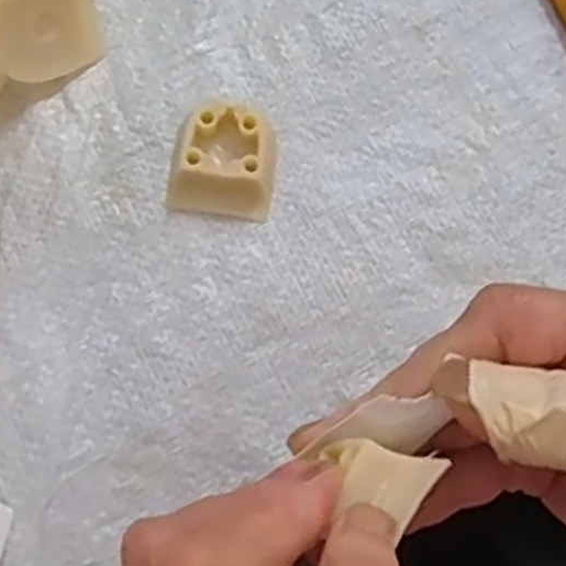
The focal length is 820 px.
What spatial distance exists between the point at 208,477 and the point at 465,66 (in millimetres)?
188

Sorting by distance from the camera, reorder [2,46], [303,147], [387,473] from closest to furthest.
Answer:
[387,473]
[2,46]
[303,147]

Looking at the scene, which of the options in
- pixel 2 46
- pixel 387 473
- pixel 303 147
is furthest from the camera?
pixel 303 147

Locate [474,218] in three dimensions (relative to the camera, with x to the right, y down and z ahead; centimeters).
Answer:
(7.2, -2.5, 31.3)

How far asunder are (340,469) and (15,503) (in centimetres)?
13.1

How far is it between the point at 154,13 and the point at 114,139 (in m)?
0.057

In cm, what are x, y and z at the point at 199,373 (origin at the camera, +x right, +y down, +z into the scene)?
(-2.9, 3.1, 29.1)

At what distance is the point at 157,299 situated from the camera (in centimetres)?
29.8

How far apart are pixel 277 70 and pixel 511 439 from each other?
0.604ft

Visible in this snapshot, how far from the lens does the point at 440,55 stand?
32.9cm

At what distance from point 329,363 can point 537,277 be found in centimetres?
8.4

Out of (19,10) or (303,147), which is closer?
(19,10)

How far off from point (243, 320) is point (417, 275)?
0.066 metres

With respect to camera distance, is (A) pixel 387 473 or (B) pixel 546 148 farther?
(B) pixel 546 148

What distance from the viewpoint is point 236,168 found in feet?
0.975

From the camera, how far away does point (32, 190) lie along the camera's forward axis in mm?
300

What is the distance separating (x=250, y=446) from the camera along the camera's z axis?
0.286 metres

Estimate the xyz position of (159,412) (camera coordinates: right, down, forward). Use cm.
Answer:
(-4.3, 4.4, 28.7)

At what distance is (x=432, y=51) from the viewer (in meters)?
0.329

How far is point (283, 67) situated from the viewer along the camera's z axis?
12.66 inches

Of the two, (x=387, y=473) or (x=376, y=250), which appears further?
(x=376, y=250)

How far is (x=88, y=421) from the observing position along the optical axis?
28.4 centimetres

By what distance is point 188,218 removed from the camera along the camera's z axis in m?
0.306
